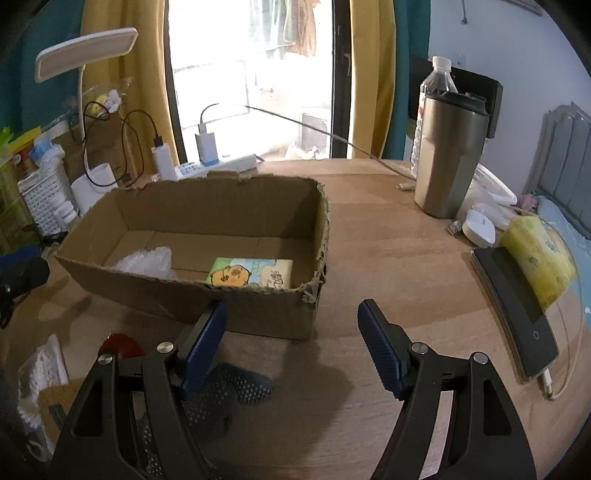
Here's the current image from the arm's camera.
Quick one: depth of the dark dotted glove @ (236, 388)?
The dark dotted glove @ (236, 388) sits about 11.1 cm away.
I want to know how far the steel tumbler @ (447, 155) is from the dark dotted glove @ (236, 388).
They're about 30.0 cm apart.
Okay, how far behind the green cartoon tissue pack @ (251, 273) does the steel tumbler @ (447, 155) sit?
Depth difference is 4.3 cm.
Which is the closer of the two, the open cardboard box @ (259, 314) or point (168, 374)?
Should be point (168, 374).
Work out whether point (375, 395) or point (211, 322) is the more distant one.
It would be point (375, 395).
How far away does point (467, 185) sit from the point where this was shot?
It's about 22.2 cm away.
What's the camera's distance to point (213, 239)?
Maybe 23.9 cm.
